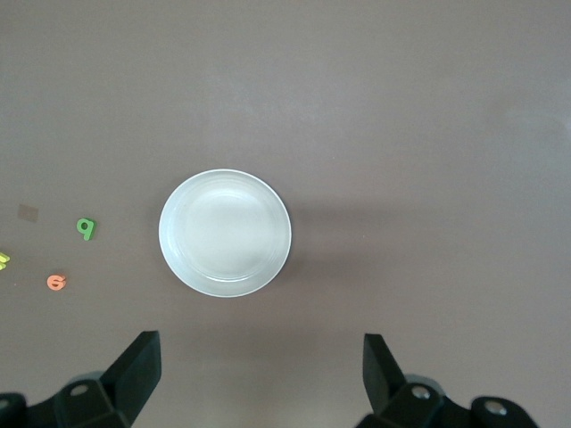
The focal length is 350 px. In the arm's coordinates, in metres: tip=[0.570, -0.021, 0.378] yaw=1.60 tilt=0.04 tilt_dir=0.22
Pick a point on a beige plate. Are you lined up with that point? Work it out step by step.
Beige plate: pixel (225, 232)
Where the gripper would land: (276, 217)
Offset right in the image ≈ -0.080 m
Offset up in the image ≈ -0.024 m
Image right, in the arm's axes = (cos(yaw), sin(yaw)) = (cos(1.60), sin(1.60)) = (-0.029, 1.000)
Image up, in the arm's axes = (-sin(yaw), cos(yaw)) = (-1.000, -0.029)
Move = offset right · image right + offset up · image up = -0.080 · (-0.029, 1.000) + (-0.024) · (-1.000, -0.029) = (0.026, -0.079) m
Target = tip + move = (0.570, -0.021) + (0.026, -0.079) = (0.596, -0.100) m
Length of the move = √(0.026² + (-0.079)²) = 0.083 m
Lined up (within 0.02 m)? 0.083 ≥ 0.02, so no
